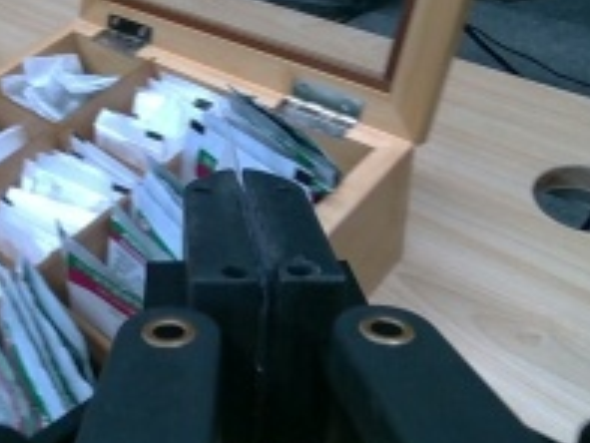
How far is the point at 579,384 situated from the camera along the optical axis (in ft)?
0.962

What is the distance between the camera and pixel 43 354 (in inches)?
7.87

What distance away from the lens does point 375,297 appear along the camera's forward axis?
323 millimetres

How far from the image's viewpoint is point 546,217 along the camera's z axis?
359 millimetres

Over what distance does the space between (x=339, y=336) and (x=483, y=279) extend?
0.884 feet

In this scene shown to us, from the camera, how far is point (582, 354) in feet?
0.993

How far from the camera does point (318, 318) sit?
0.272ft

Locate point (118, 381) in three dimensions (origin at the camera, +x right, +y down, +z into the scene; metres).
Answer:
(-0.017, 0.016, 0.063)

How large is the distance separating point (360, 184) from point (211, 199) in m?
0.166

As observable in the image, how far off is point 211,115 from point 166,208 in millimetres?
55

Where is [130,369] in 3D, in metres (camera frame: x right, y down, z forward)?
(-0.017, 0.015, 0.065)

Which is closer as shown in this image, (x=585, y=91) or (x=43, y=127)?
(x=43, y=127)

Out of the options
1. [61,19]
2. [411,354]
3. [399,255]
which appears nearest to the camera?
[411,354]

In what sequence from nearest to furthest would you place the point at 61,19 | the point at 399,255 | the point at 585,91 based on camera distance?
the point at 399,255, the point at 61,19, the point at 585,91

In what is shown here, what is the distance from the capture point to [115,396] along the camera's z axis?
0.199 ft

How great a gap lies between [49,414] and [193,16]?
8.92 inches

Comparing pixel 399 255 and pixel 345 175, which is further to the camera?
pixel 399 255

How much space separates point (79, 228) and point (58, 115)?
0.311 ft

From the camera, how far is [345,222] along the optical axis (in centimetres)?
26.3

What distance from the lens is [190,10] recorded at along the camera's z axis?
13.47 inches

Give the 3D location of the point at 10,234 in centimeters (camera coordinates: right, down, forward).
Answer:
(-11.9, 0.6, 25.9)

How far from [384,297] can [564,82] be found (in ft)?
4.480

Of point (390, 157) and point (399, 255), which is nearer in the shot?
point (390, 157)
